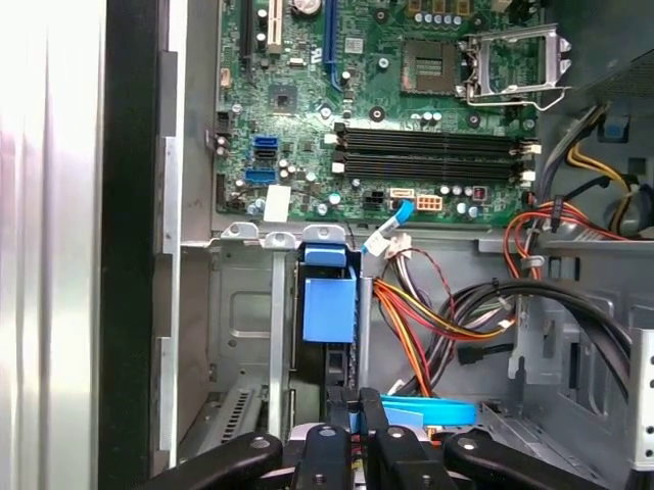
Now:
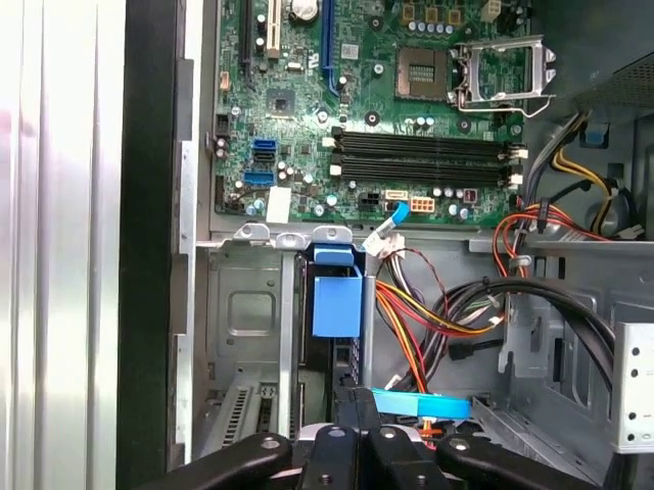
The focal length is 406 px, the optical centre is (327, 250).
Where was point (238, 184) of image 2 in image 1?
[239, 182]
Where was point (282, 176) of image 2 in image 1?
[284, 174]
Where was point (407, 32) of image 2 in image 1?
[413, 24]
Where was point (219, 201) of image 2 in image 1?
[220, 200]
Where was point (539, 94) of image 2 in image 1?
[553, 86]
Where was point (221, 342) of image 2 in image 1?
[222, 343]
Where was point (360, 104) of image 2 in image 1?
[364, 100]
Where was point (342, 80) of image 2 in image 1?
[346, 75]
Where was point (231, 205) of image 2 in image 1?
[231, 204]
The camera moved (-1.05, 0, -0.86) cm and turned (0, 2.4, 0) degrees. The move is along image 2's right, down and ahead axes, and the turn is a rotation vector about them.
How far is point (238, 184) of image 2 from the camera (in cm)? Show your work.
Same point in image 1: (239, 182)
Lens distortion: small
Corrected for the turn = (239, 182) rotated by (0, -2.4, 0) degrees = (221, 181)
Shift in x = 221 − 238 = -17 px
Pixels from centre = 221 − 327 = -106 px
Depth = (focal length × move right − pixels from centre × move ahead) ÷ shift = (406 × (-1.05) − (-106) × (-0.86)) ÷ (-17) = (-426.3 − 91.16) ÷ (-17) = -517.46 ÷ (-17) = 30.4 cm
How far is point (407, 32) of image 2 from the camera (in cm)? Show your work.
Same point in image 1: (413, 24)
Lens distortion: small
Corrected for the turn = (413, 24) rotated by (0, -2.4, 0) degrees = (395, 26)
Shift in x = 395 − 407 = -12 px
Pixels from centre = 395 − 327 = 68 px
Depth = (focal length × move right − pixels from centre × move ahead) ÷ shift = (406 × (-1.05) − 68 × (-0.86)) ÷ (-12) = (-426.3 − (-58.48)) ÷ (-12) = -367.82 ÷ (-12) = 30.7 cm
